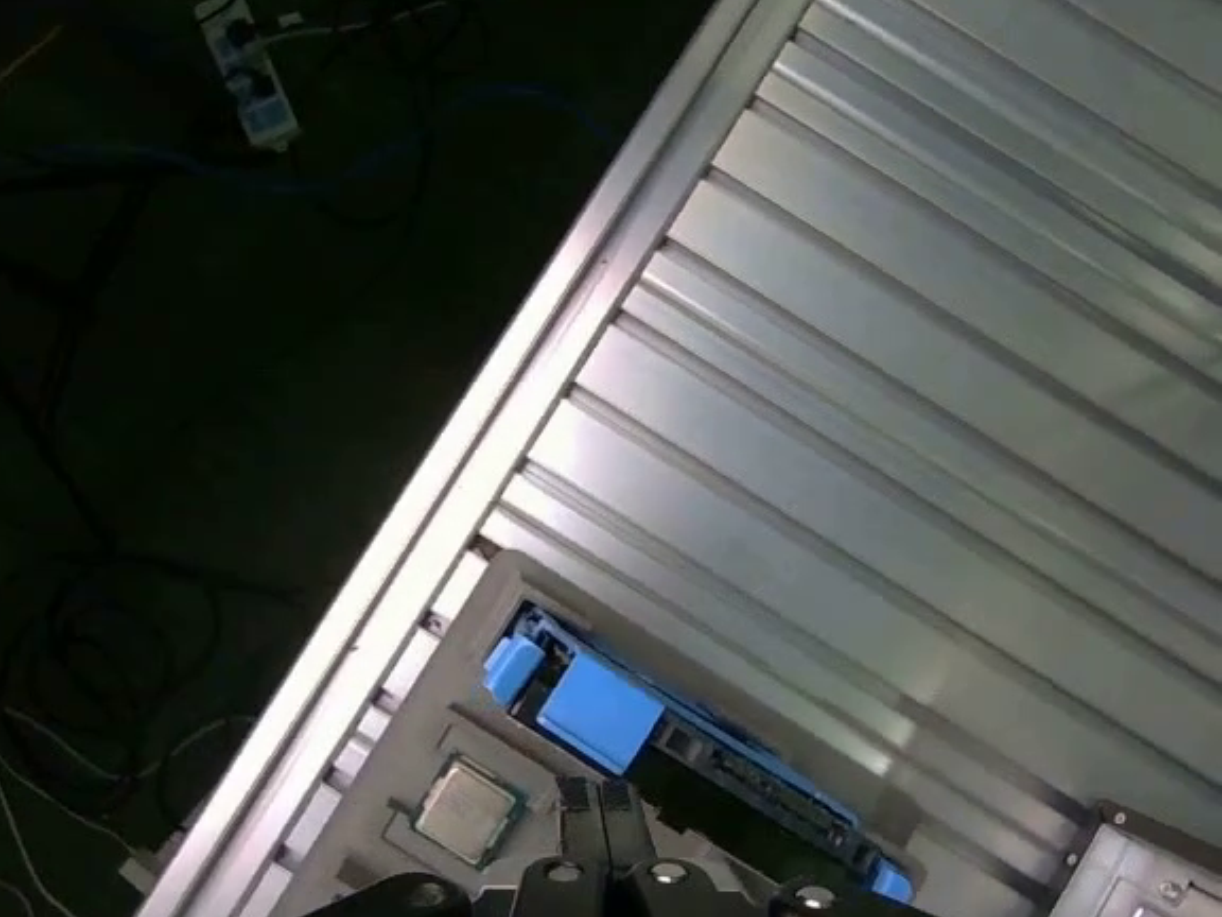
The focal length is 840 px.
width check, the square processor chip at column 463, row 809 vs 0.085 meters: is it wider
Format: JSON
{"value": false}
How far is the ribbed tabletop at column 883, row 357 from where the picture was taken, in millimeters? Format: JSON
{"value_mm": 380}
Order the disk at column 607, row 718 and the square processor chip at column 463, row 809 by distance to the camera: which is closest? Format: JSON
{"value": "disk"}
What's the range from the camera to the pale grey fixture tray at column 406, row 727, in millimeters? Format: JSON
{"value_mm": 358}
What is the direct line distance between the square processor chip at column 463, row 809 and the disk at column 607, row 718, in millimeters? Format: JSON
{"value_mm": 160}
